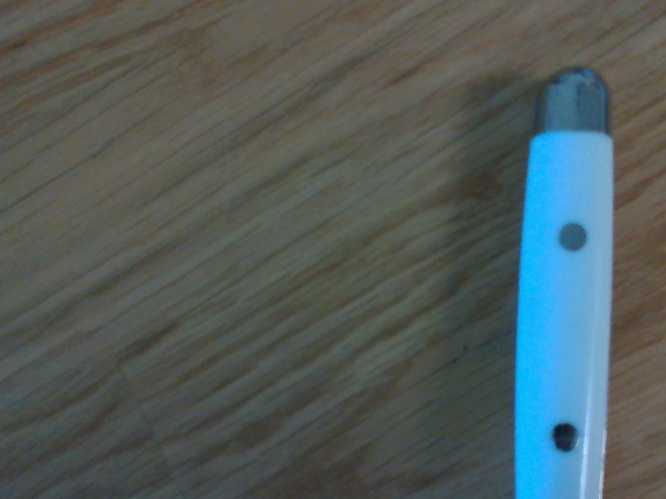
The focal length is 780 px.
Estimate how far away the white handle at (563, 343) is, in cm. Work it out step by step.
Physical span ~ 1.5 cm
Endpoints: (515, 341), (609, 345)
Span in pixels = sqrt((609 - 515)**2 + (345 - 341)**2) = 94 px
Distance = focal length * physical span / span in pixels = 780 * 1.5 / 94 = 12.4 cm
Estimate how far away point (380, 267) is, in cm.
15.1
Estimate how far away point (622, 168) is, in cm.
15.0
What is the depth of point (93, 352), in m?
0.15
